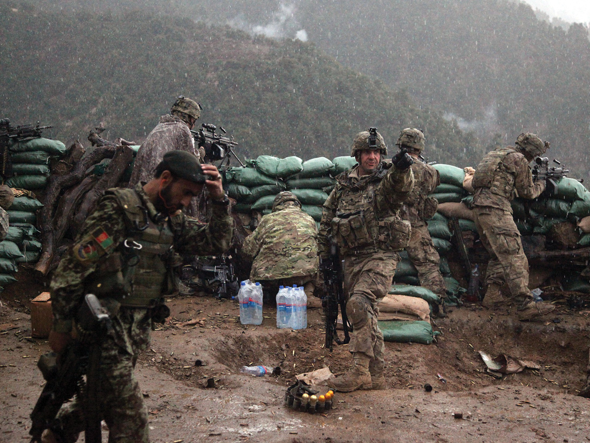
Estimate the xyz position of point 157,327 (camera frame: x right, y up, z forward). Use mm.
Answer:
(-1456, -1123, 5530)

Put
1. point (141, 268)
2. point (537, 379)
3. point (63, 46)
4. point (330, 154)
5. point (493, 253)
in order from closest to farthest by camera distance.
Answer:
point (141, 268), point (537, 379), point (493, 253), point (330, 154), point (63, 46)

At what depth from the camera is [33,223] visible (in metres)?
6.99

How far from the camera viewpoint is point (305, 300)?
5.78 metres

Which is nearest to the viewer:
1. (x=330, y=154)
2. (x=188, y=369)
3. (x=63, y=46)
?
(x=188, y=369)

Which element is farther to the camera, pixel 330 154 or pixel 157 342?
pixel 330 154

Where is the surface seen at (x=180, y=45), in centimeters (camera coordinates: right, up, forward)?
(-791, 1210, 3595)

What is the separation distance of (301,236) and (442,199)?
235 cm

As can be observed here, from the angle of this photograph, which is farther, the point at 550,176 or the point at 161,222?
the point at 550,176

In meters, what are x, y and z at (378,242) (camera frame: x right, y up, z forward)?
(0.69, -0.17, 4.33)

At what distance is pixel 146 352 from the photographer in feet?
15.5

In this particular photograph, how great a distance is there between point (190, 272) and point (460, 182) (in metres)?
3.87

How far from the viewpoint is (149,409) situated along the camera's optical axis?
3552mm

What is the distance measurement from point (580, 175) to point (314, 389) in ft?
109

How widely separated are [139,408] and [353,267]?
2.49 metres

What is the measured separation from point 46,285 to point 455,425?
17.5 feet

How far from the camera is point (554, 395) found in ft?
14.6

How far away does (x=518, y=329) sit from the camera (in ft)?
20.5

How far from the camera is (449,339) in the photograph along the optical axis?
19.8 ft

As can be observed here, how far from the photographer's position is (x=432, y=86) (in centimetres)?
4576

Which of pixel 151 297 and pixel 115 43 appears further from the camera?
pixel 115 43

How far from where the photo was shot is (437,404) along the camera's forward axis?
397cm

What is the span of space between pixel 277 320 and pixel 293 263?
67 centimetres
